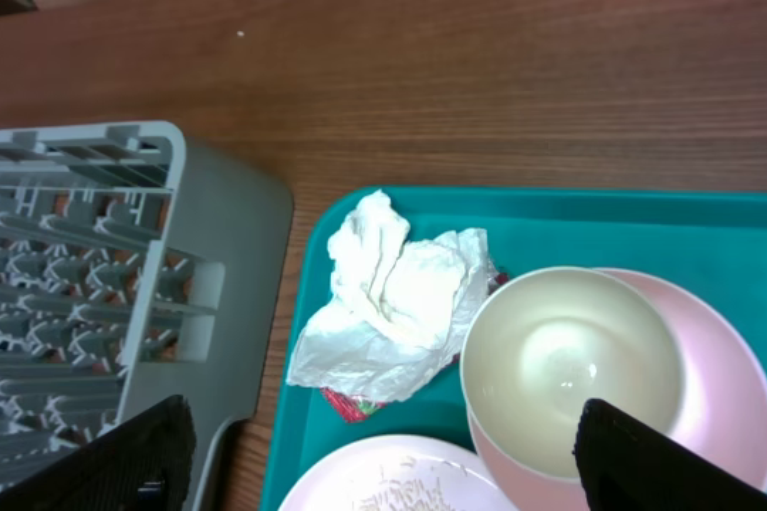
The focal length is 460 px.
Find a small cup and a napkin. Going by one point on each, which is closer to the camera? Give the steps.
Small cup: at (568, 342), depth ~ 23.5 cm
Napkin: at (379, 339), depth ~ 26.9 cm
Depths: 23.5 < 26.9
Closer to the camera: small cup
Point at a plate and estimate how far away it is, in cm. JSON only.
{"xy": [726, 427], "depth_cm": 18.5}
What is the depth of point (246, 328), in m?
0.30
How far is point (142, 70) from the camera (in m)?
0.44
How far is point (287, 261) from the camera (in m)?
0.33
